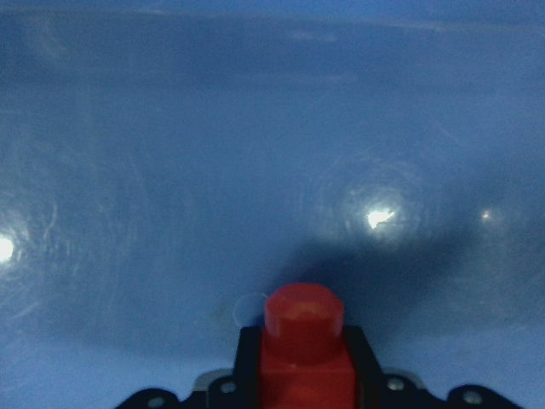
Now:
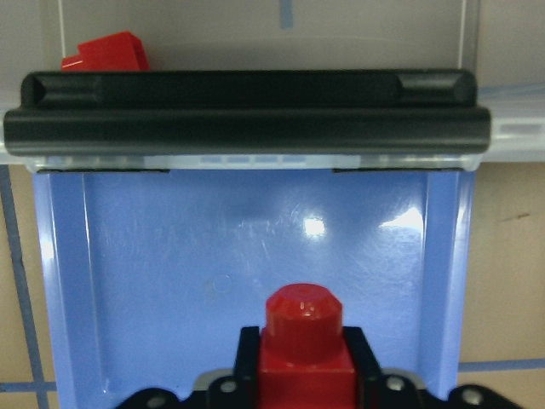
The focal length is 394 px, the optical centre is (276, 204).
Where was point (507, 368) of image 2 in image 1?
out of view
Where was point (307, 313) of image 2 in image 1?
moved
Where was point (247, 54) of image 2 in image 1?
out of view
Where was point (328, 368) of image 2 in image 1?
moved
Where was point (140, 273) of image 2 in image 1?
[67, 288]
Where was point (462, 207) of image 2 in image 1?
out of view
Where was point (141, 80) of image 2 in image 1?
moved
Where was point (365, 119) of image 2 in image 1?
out of view
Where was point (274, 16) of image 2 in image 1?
out of view
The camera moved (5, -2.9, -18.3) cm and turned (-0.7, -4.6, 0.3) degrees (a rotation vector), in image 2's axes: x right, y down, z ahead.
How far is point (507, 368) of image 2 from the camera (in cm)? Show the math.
Match in image 1: out of view, so can't triangulate
Depth by eye: about 35.8 cm
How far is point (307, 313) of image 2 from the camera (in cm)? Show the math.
Match in image 1: it moved, so can't triangulate
Depth by eye: about 13.1 cm
